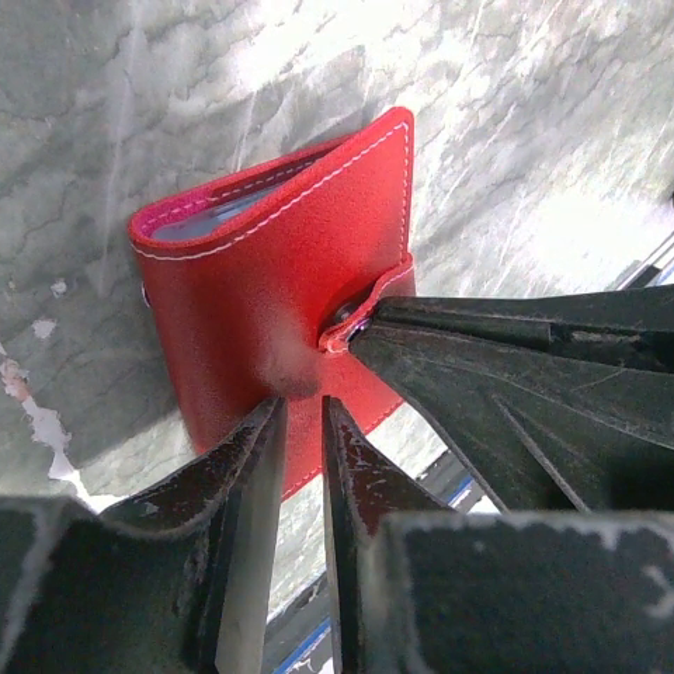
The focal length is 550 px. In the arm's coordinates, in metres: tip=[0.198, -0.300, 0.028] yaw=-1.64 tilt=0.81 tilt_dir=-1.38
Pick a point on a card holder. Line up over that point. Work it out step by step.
Card holder: at (256, 280)
Spot straight below the gripper: (305, 394)
Gap right in the picture ≈ -0.015 m
Gap up in the picture ≈ 0.045 m
Picture right, in the arm's axes = (cos(yaw), sin(yaw)) = (cos(-1.64), sin(-1.64)) = (-0.069, -0.998)
Picture up, in the arm's axes = (-sin(yaw), cos(yaw)) = (0.998, -0.069)
Move = gap right * picture right + gap up * picture up = -0.015 * (-0.069, -0.998) + 0.045 * (0.998, -0.069) = (0.046, 0.012) m
Goal = tip + move = (0.198, -0.300) + (0.046, 0.012) = (0.244, -0.288) m
Distance to move = sqrt(0.046^2 + 0.012^2) = 0.048 m
Lined up before the move (within 0.02 m)? 0.048 >= 0.02, so no
